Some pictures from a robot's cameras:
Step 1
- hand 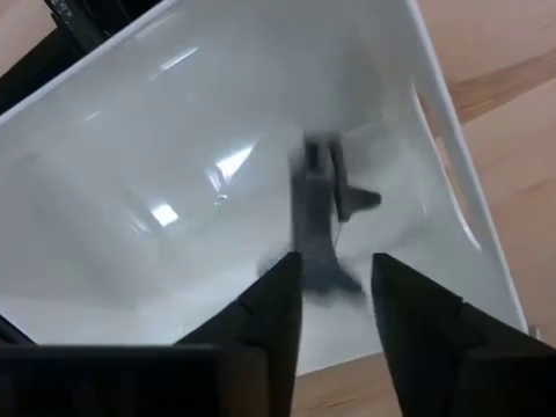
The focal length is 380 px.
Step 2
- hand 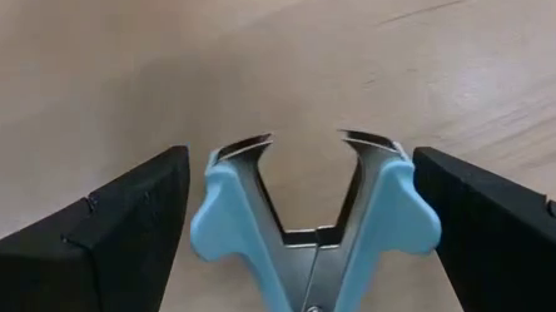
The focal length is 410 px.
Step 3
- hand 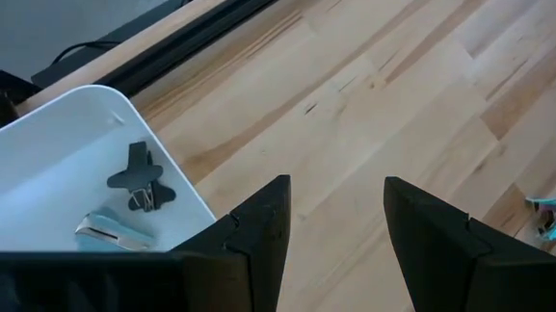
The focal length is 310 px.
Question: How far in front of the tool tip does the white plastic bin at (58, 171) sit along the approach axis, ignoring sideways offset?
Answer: around 13.3 centimetres

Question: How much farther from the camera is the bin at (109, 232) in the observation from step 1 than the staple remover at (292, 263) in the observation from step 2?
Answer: 9.6 centimetres

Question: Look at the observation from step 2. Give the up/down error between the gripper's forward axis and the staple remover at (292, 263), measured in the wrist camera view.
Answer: down by 1.8 centimetres

